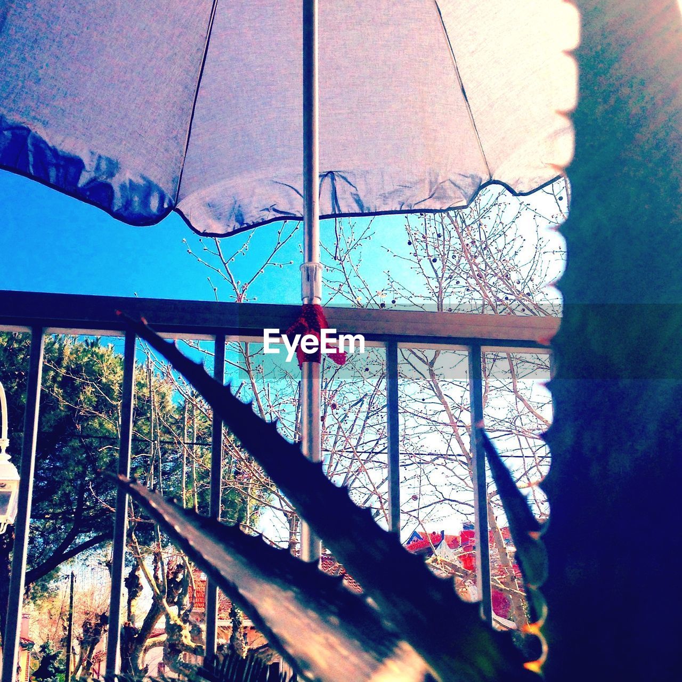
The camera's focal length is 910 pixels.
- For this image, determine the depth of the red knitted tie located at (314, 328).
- About 201.7 centimetres
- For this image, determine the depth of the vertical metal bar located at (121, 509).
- About 193.5 centimetres
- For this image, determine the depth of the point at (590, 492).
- About 102.4 centimetres
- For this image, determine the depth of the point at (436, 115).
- About 274.1 centimetres
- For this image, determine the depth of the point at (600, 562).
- About 101.9 centimetres
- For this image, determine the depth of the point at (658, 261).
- About 102.6 centimetres
